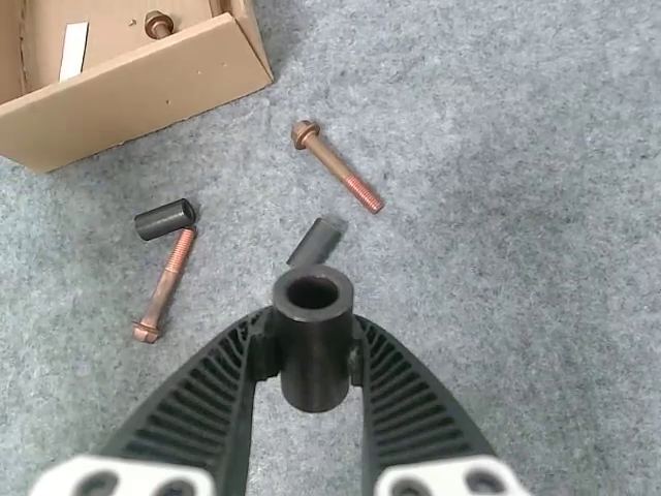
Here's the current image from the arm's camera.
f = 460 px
The range from the camera to the point at x=326, y=330 is 114 mm.
Seen from the camera, the black sleeve near x=314, y=357 lies at a depth of 119 mm.
The straight-line distance between the point at x=72, y=160 and the black sleeve near x=314, y=357 is 300 mm.
In this image, the depth of the point at x=397, y=111 is roughly 299 mm.
